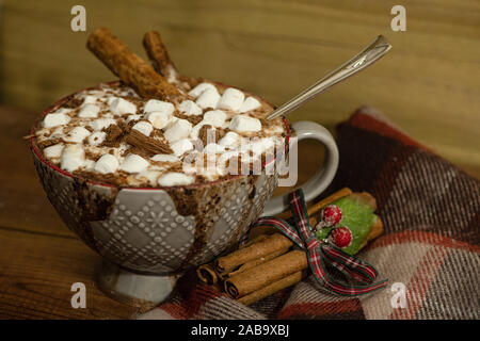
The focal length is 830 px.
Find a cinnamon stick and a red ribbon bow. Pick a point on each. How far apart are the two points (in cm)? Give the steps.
Cinnamon stick: at (129, 65), depth ≈ 41.2 cm
Red ribbon bow: at (324, 253), depth ≈ 39.9 cm
Difference across the image ≈ 13.2 cm
Depth difference = 41.2 - 39.9 = 1.3 cm
Total distance = sqrt(difference across the image^2 + depth difference^2) = sqrt(13.2^2 + 1.3^2) = 13.3 cm
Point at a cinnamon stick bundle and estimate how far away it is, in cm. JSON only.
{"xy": [270, 258], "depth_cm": 39.7}
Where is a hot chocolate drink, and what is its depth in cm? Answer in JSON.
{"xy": [159, 133], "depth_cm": 36.7}
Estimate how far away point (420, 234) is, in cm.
42.0
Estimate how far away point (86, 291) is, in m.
0.393
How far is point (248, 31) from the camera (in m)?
0.542
